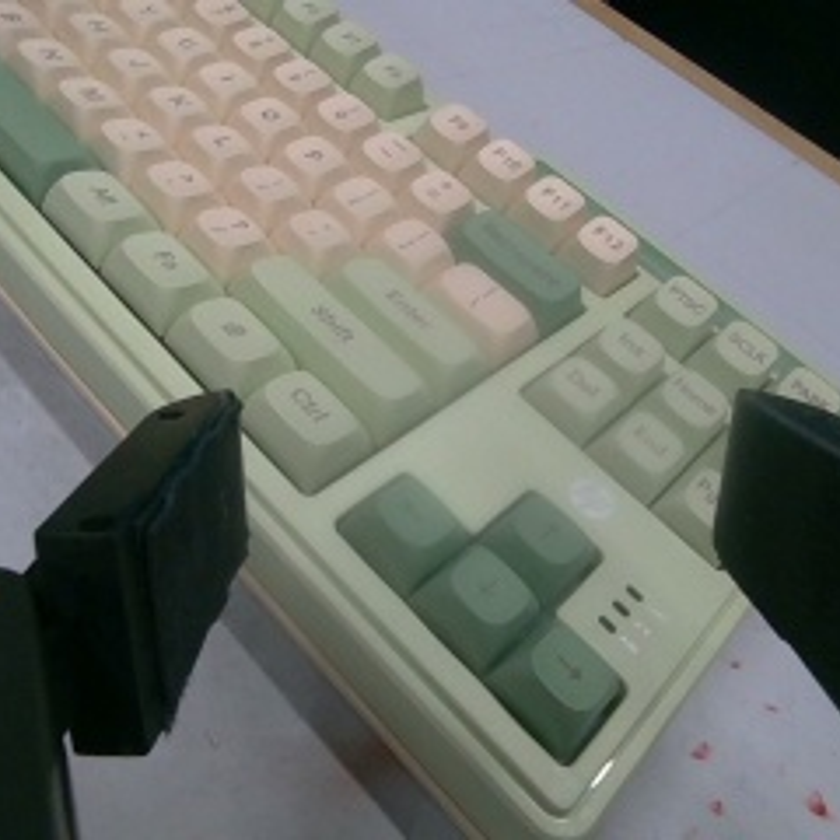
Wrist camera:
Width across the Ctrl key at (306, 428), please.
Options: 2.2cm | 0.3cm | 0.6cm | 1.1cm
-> 2.2cm
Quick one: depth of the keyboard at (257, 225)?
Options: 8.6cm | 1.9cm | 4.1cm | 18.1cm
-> 18.1cm
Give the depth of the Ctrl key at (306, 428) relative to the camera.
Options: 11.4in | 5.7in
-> 5.7in
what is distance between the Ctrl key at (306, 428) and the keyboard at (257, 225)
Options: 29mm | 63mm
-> 63mm
